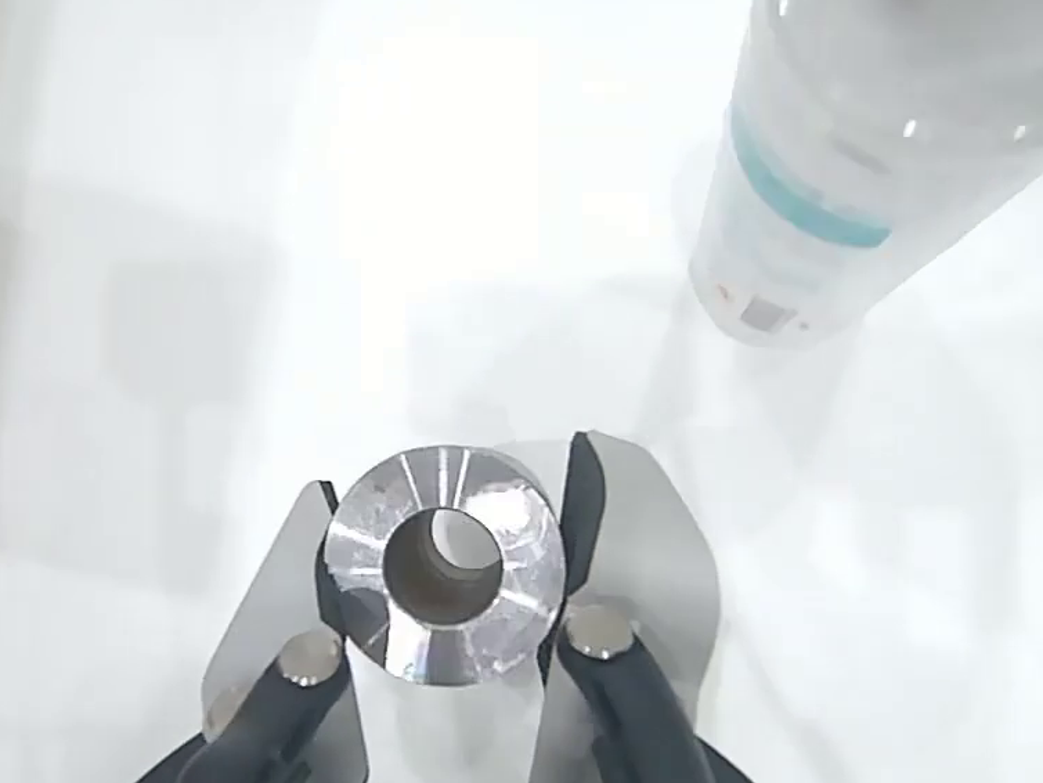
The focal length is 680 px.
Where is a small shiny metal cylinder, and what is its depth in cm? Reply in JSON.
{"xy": [506, 594], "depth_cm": 9.8}
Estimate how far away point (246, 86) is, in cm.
18.6
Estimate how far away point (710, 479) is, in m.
0.157
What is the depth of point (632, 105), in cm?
16.0
